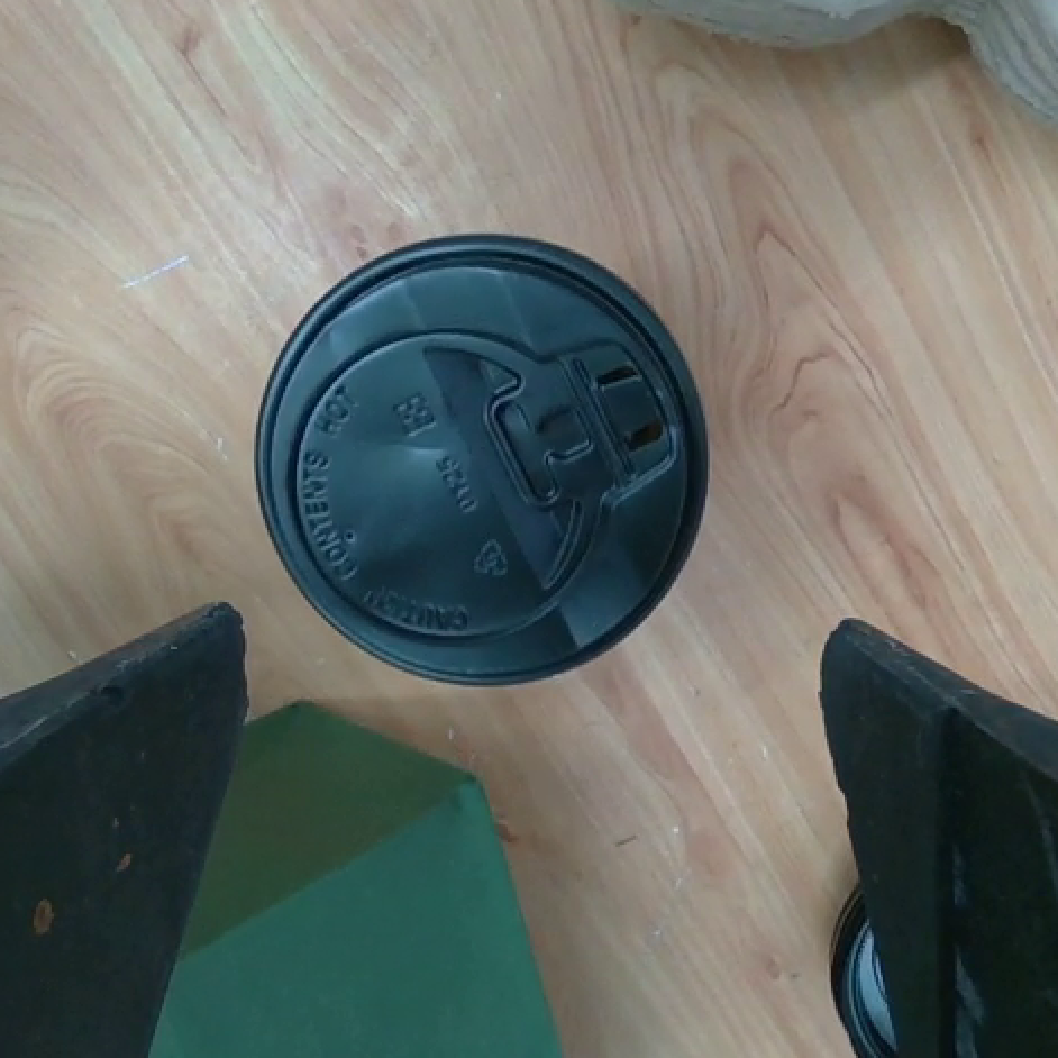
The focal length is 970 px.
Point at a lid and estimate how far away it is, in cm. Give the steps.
Position in the image: (481, 493)
Edges: (257, 460), (706, 460)
Apparent size = 706 - 257 = 449 px
True size ~ 8.5 cm
Depth = focal length * true size / apparent size = 970 * 8.5 / 449 = 18.4 cm
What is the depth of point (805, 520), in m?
0.30
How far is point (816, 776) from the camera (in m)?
0.32
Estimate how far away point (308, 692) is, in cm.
31.5
